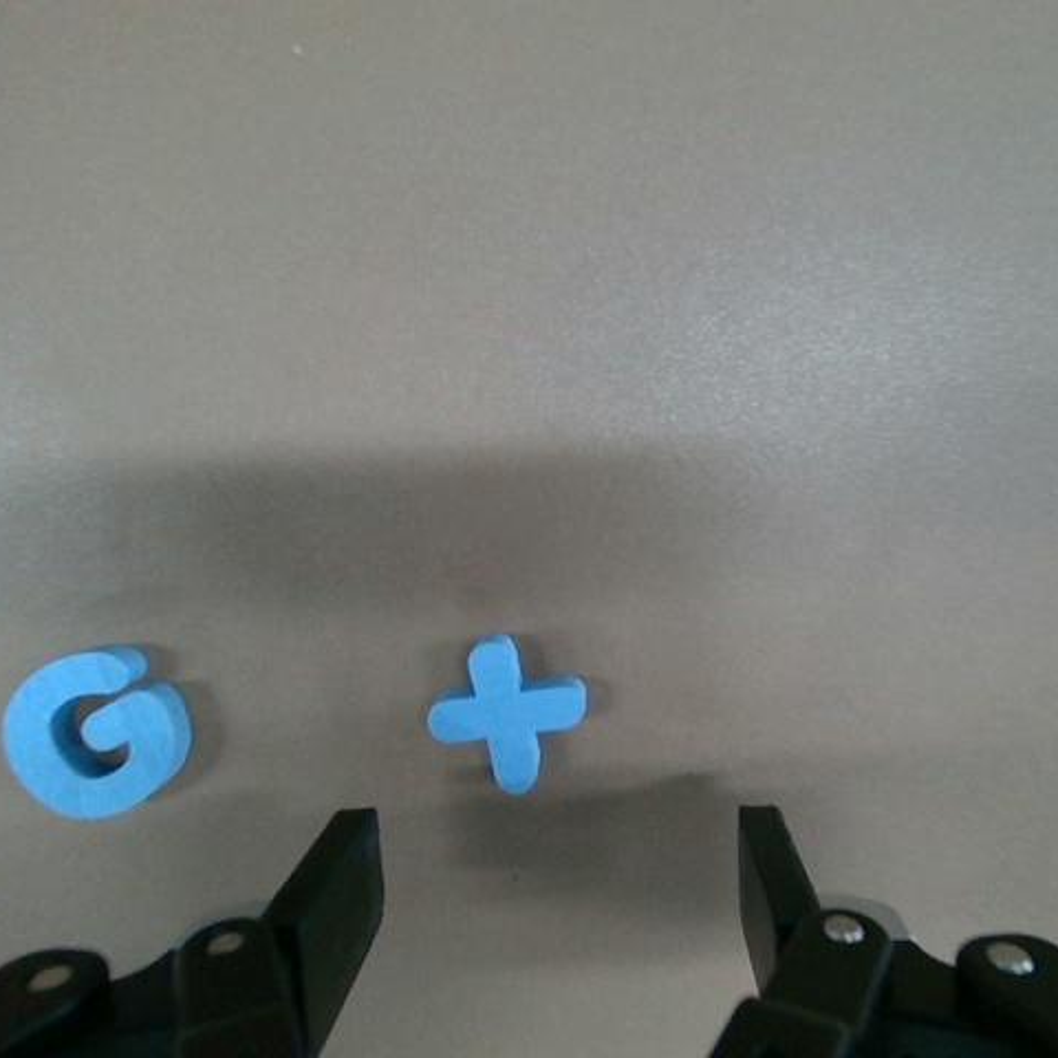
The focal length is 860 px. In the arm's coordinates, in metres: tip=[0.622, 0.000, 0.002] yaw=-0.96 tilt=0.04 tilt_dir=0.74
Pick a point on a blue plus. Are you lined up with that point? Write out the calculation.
Blue plus: pixel (508, 708)
Going straight down, the gripper lands at: (559, 825)
Error right in the picture ~ -0.010 m
Error up in the picture ~ 0.026 m
Picture right, in the arm's axes = (cos(yaw), sin(yaw)) = (cos(-0.96), sin(-0.96)) = (0.574, -0.819)
Picture up, in the arm's axes = (-sin(yaw), cos(yaw)) = (0.819, 0.574)
Move = error right * picture right + error up * picture up = -0.010 * (0.574, -0.819) + 0.026 * (0.819, 0.574) = (0.016, 0.023) m
Goal = tip + move = (0.622, 0.000) + (0.016, 0.023) = (0.638, 0.023) m
Length of the move = sqrt(0.016**2 + 0.023**2) = 0.028 m
Lined up (within 0.02 m)? 0.028 >= 0.02, so no
